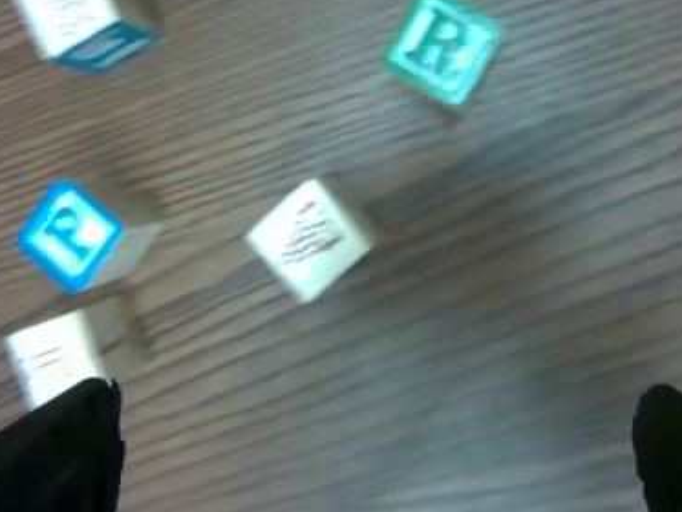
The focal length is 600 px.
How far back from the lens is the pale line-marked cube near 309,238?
about 194mm
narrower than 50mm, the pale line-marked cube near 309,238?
yes
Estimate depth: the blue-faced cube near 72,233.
about 204mm
